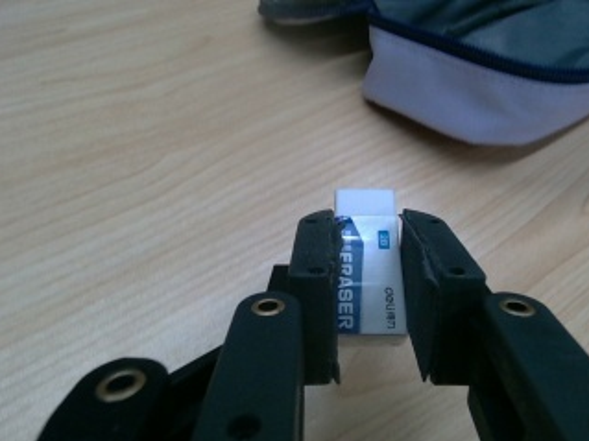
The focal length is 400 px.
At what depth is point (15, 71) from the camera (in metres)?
0.24

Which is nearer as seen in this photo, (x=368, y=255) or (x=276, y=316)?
(x=276, y=316)

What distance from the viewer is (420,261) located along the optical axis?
8.3 cm

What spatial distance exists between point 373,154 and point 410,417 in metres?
0.12

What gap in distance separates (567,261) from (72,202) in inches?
8.03

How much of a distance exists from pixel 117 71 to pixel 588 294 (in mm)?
259

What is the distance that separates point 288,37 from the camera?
25.8cm

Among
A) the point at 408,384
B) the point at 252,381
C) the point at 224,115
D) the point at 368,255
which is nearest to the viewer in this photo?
the point at 252,381

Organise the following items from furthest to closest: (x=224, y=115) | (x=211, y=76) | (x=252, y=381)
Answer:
1. (x=211, y=76)
2. (x=224, y=115)
3. (x=252, y=381)

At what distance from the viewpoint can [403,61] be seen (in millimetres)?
173

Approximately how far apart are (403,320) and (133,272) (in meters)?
0.11

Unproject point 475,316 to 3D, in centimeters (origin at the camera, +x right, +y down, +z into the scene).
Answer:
(3.4, 1.8, 7.2)

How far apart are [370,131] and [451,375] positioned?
14.3 centimetres

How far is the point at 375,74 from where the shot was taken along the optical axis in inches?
7.50

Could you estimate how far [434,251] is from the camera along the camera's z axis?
0.08 meters

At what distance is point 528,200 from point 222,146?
0.14 metres

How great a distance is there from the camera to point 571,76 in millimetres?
137

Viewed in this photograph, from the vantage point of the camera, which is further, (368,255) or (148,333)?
(148,333)

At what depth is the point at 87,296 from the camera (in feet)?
0.49

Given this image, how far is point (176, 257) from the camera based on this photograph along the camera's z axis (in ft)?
0.51

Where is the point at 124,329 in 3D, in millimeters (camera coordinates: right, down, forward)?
(-57, 37, 140)

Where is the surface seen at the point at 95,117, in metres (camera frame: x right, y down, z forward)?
(-0.101, -0.053, 0.211)

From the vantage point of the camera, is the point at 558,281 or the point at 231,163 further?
the point at 231,163
